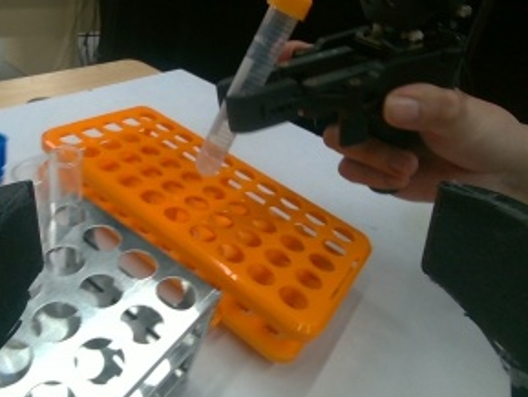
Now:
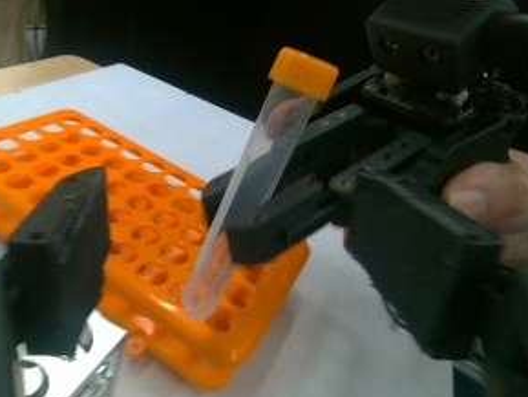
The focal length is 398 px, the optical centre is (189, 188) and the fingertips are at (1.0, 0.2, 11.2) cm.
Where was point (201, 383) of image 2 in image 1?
[272, 355]
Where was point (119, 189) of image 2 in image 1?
[194, 180]
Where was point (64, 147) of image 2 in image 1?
[143, 139]
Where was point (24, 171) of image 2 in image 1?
[111, 157]
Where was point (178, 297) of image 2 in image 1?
[254, 275]
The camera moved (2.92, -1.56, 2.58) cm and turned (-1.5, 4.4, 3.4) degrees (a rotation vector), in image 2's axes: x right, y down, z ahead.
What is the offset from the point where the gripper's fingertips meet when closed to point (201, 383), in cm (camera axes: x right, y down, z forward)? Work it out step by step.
Match in image 1: (272, 355)
Lens distortion: small
Without the rotation = (272, 355) rotated by (1.5, -4.4, -3.4) degrees = (249, 337)
Shift in x = 249 - 201 = 48 px
Pixels from centre = 249 - 189 = 60 px
Depth = (focal length × move right - pixels from centre × move ahead) / shift = (398 × 2.92 - 60 × 2.58) / 48 = (1162.16 - 154.8) / 48 = 1007.36 / 48 = 21.0 cm
Right of the camera = (x - centre x) × depth / focal length = (201 - 189) × 21.0 / 398 = 0.6 cm
Down from the camera = (y - centre y) × depth / focal length = (383 - 188) × 21.0 / 398 = 10.3 cm
From the fingertips = (right, down, depth) - fingertips = (0.6, 10.3, 21.0) - (1.0, 0.2, 11.2) = (-0.4, 10.1, 9.8) cm
Would closing now pinch that exact spot? no
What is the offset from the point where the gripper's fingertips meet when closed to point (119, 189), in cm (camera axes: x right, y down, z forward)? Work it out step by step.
Match in image 1: (194, 180)
Lens distortion: small
Without the rotation = (194, 180) rotated by (1.5, -4.4, -3.4) degrees = (163, 170)
Shift in x = 163 - 119 = 44 px
Pixels from centre = 163 - 189 = -26 px
Depth = (focal length × move right - pixels from centre × move ahead) / shift = (398 × 2.92 - (-26) × 2.58) / 44 = (1162.16 - (-67.08)) / 44 = 1229.24 / 44 = 27.9 cm
Right of the camera = (x - centre x) × depth / focal length = (119 - 189) × 27.9 / 398 = -4.9 cm
Down from the camera = (y - centre y) × depth / focal length = (189 - 188) × 27.9 / 398 = 0.1 cm
From the fingertips = (right, down, depth) - fingertips = (-4.9, 0.1, 27.9) - (1.0, 0.2, 11.2) = (-5.9, -0.1, 16.7) cm
Would closing now pinch that exact spot? no
